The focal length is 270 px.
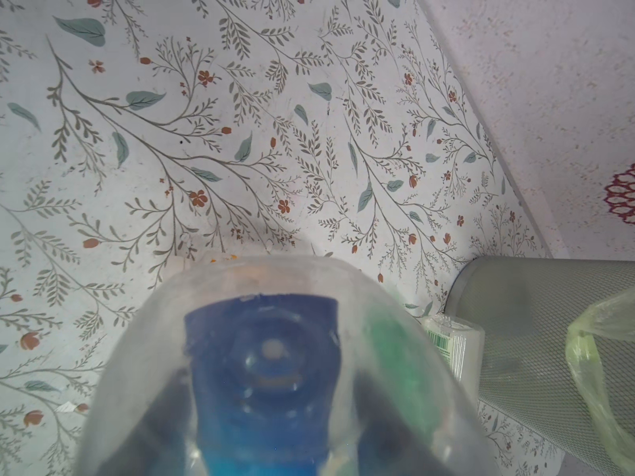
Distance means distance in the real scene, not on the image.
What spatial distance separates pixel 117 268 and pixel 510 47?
56.4 cm

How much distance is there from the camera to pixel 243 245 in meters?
0.26

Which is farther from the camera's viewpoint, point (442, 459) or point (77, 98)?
point (442, 459)

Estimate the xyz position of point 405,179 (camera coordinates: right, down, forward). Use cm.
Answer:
(11.5, -7.5, 38.5)

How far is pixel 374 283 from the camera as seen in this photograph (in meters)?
0.36

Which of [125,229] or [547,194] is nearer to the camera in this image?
[125,229]

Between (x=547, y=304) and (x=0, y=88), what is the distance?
560 mm

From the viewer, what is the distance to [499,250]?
1.694ft

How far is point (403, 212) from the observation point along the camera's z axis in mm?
385

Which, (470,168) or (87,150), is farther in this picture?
(470,168)

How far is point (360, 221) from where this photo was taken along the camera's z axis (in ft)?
1.13

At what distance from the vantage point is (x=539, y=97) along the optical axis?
0.46 meters

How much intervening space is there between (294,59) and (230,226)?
0.606 ft

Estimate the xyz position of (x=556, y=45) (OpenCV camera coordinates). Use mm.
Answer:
(307, -237, 405)

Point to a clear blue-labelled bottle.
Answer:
(278, 371)

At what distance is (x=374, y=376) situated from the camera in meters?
0.19

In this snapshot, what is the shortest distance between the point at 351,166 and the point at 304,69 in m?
0.12

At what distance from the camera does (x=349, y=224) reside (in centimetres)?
33.5
